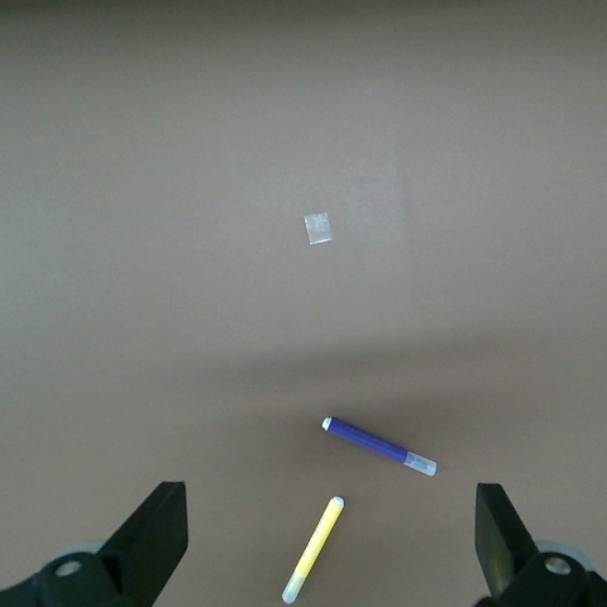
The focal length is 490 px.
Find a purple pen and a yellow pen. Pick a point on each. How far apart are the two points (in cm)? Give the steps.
Purple pen: at (335, 426), depth: about 52.6 cm
Yellow pen: at (335, 506), depth: about 53.5 cm
Offset in the image plane: about 9.0 cm
Depth offset = 53.5 - 52.6 = 0.9 cm
Total distance = sqrt(offset in the image plane^2 + depth offset^2) = sqrt(9.0^2 + 0.9^2) = 9.0 cm
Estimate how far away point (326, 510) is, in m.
0.54
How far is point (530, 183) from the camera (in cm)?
51.3
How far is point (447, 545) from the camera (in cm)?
55.0
